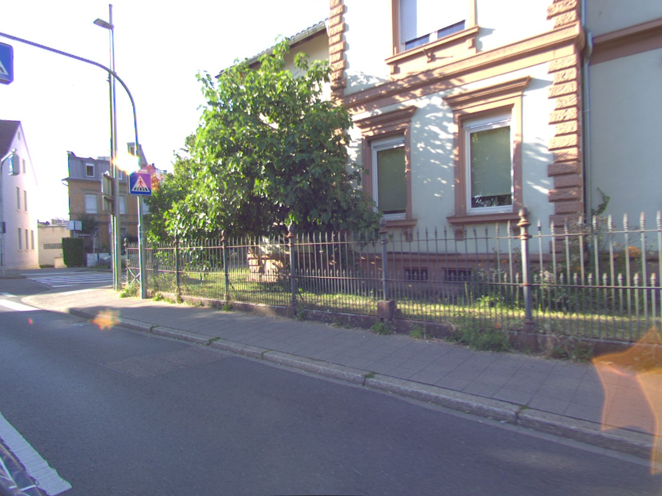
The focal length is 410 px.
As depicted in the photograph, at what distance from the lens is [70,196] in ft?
124

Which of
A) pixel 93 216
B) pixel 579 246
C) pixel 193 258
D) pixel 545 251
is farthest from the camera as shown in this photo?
pixel 93 216

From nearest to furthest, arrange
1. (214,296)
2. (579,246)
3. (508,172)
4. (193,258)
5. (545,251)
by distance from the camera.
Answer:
(579,246)
(545,251)
(508,172)
(214,296)
(193,258)

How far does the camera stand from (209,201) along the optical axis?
9.30 meters

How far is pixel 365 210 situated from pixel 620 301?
456cm

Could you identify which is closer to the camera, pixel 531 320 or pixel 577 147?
pixel 531 320

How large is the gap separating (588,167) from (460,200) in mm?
2366

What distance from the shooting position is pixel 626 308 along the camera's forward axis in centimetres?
653

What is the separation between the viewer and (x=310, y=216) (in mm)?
9165

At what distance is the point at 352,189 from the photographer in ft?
32.4

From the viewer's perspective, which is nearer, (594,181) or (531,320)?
(531,320)

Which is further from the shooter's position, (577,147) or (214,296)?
(214,296)

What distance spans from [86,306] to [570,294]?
1141 centimetres

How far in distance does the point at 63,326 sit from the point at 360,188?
7543mm

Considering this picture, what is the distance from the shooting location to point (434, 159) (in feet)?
30.3

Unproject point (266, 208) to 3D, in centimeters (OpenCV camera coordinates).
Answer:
(-142, -84, 905)

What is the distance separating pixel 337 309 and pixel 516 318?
306cm

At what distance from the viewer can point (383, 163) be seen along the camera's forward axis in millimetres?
10584

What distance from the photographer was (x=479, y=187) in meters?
8.99

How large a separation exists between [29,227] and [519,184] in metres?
45.9

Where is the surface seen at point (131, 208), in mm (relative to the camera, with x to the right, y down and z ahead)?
(-20527, -3958, 42003)

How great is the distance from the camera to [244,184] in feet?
27.9

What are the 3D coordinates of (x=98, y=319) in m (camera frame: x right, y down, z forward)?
(-5.32, 1.58, 9.31)
